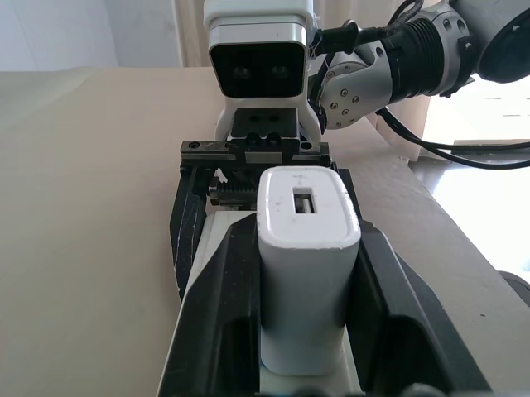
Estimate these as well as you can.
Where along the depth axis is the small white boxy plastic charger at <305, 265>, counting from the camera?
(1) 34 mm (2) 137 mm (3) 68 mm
(3) 68 mm
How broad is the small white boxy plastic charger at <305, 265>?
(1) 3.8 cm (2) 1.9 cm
(2) 1.9 cm
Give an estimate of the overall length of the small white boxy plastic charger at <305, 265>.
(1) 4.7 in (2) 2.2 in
(2) 2.2 in
